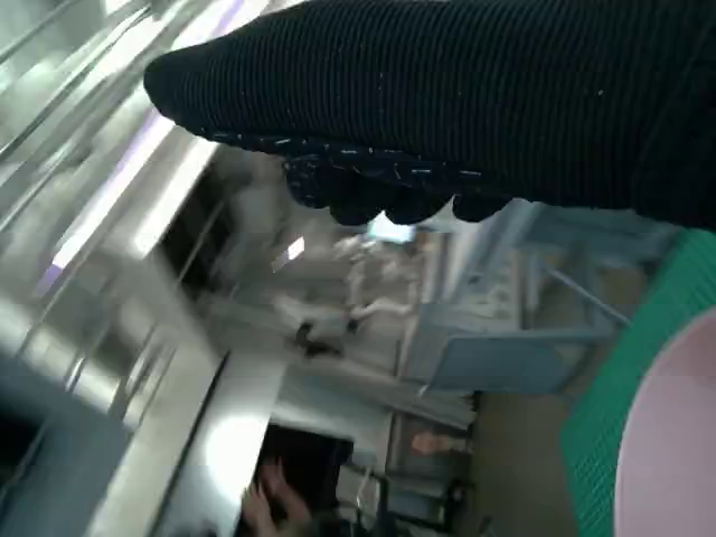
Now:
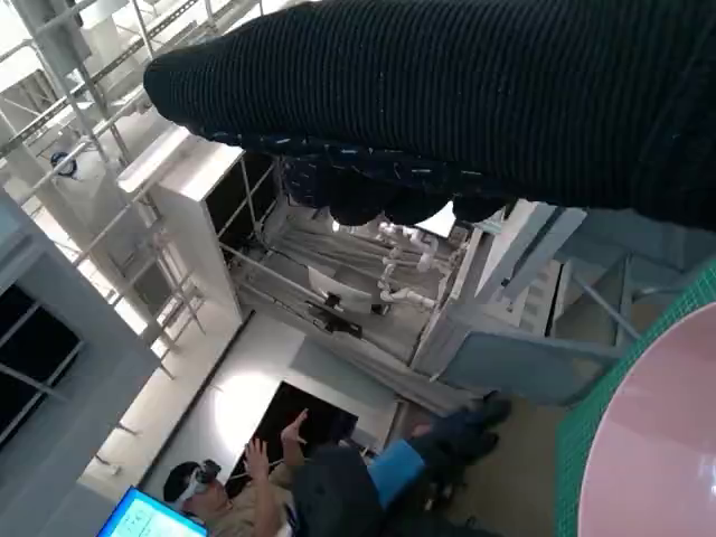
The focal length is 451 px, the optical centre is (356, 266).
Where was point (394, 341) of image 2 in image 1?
[376, 355]
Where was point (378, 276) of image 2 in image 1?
[347, 294]
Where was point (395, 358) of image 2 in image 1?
[380, 372]
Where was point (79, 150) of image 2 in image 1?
[10, 221]
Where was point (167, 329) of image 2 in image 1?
[140, 388]
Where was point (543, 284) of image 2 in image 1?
[509, 272]
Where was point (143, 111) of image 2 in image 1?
[76, 168]
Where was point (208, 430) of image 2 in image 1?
[202, 487]
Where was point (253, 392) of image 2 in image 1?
[242, 437]
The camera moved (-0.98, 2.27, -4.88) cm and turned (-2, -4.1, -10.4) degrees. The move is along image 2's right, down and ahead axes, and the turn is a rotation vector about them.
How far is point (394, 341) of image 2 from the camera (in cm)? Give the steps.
Same point in image 1: (376, 355)
Lens distortion: small
With the camera's turn undone = (376, 355) rotated by (2, 4.1, 10.4) degrees = (393, 344)
Shift in y = 344 − 341 = 3 px, too small to triangulate
Estimated depth ≈ 421.7 cm
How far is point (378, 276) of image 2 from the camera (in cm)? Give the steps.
Same point in image 1: (347, 294)
Lens distortion: small
With the camera's turn undone = (347, 294) rotated by (2, 4.1, 10.4) degrees = (376, 279)
Shift in y = 279 − 276 = 3 px, too small to triangulate
Estimated depth ≈ 446.0 cm
